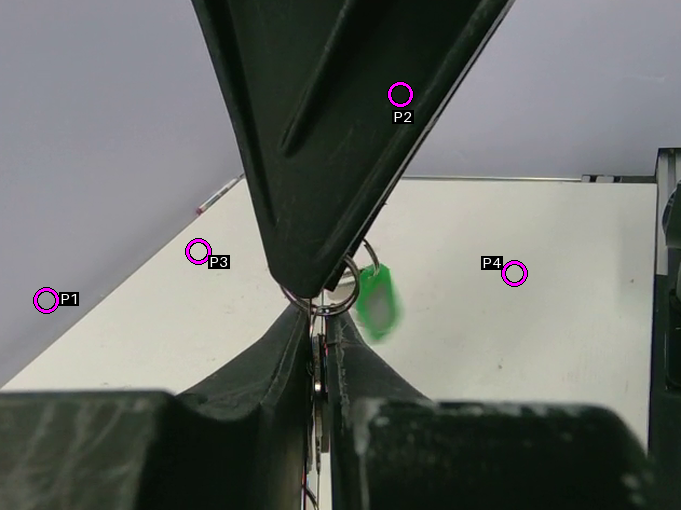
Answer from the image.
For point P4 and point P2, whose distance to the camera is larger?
Point P4
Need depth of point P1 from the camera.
Approx. 68.0 centimetres
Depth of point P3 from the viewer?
Approx. 75.6 centimetres
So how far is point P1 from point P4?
Approx. 65.0 centimetres
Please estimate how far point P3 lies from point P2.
Approx. 71.1 centimetres
